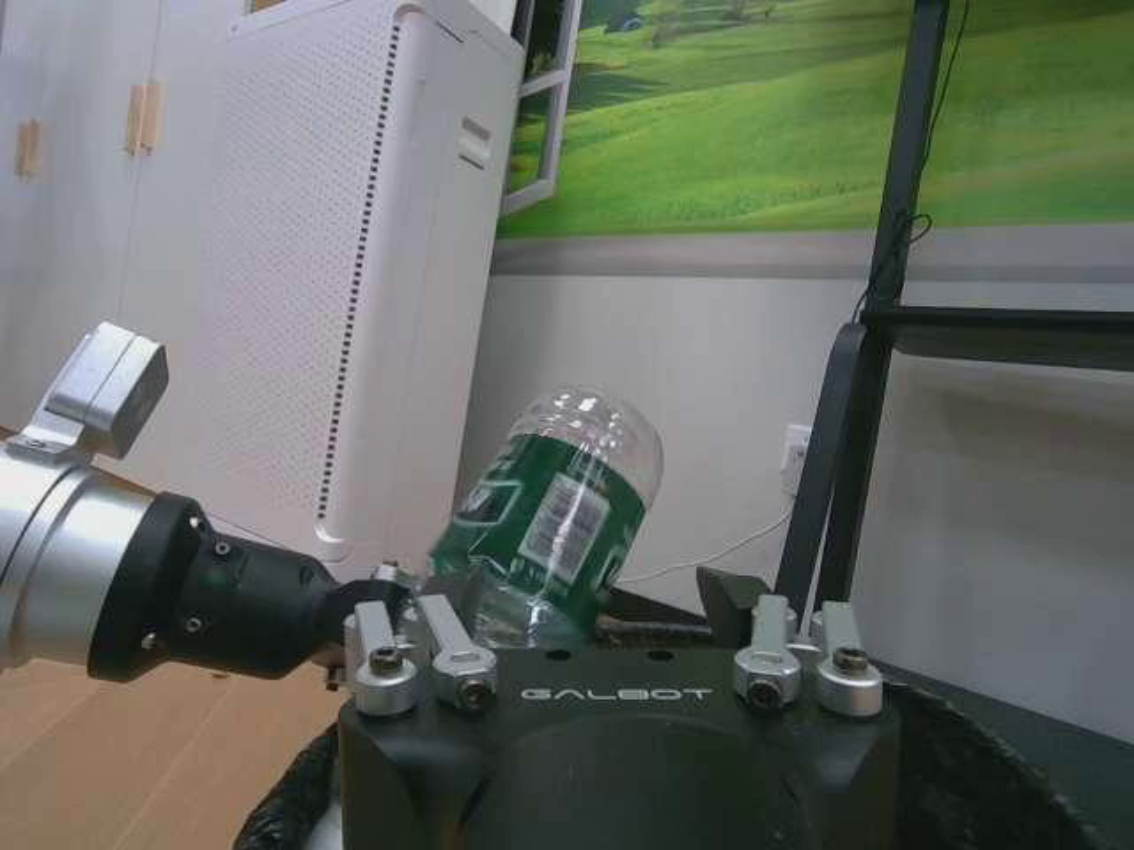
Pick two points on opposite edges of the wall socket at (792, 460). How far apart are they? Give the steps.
Real size ≈ 11.8 cm
Edge pixels: (786, 492), (799, 426)
Size in pixels = √((799 − 786)² + (492 − 426)²) = 67 px
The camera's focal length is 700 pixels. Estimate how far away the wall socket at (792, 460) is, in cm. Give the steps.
Distance = focal length × real size ÷ size in pixels = 700 × 11.8 ÷ 67 = 123.3 cm
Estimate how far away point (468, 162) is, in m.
1.226
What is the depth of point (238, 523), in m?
1.230
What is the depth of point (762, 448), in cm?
124.8
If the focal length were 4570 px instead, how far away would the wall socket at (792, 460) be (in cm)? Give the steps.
Distance = focal length × real size ÷ size in pixels = 4570 × 11.8 ÷ 67 = 804.9 cm
